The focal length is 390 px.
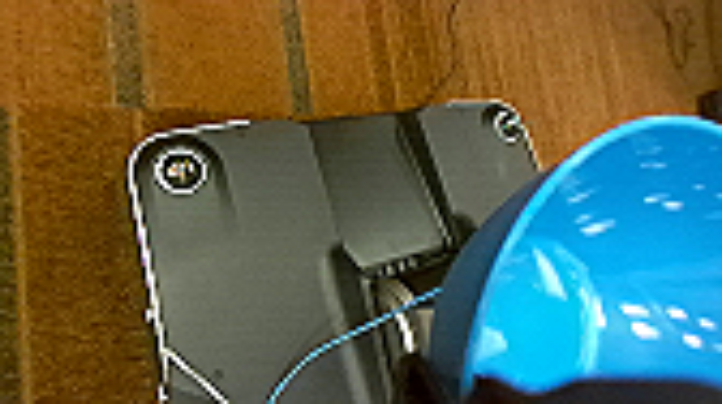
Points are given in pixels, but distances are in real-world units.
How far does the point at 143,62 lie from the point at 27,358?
0.529m

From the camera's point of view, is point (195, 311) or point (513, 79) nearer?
point (195, 311)

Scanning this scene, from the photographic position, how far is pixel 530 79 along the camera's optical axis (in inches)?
38.55

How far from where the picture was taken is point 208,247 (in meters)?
0.453

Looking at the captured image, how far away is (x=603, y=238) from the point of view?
6.72 inches

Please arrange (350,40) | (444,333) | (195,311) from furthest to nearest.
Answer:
1. (350,40)
2. (195,311)
3. (444,333)

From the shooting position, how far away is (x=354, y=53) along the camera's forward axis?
902mm

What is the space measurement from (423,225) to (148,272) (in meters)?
0.380

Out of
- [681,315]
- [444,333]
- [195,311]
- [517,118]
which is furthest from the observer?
[517,118]

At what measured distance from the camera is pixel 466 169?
2.108 ft

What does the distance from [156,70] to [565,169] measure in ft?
2.627

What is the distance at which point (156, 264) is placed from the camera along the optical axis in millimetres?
431

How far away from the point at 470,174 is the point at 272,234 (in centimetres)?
34.3

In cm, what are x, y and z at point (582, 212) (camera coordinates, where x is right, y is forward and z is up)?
(9.2, 16.2, -0.4)

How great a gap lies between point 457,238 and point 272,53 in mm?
549

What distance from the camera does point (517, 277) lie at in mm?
173

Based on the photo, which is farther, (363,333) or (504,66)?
(504,66)

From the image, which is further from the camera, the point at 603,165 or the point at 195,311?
the point at 195,311

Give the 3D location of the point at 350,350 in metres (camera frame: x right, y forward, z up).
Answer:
(-0.013, 0.463, -0.176)

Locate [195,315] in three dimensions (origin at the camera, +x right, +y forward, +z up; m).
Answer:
(-0.183, 0.433, -0.126)

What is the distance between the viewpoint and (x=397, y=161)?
63.4 cm

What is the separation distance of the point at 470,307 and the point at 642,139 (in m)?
0.083

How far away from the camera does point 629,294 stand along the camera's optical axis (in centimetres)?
17.6
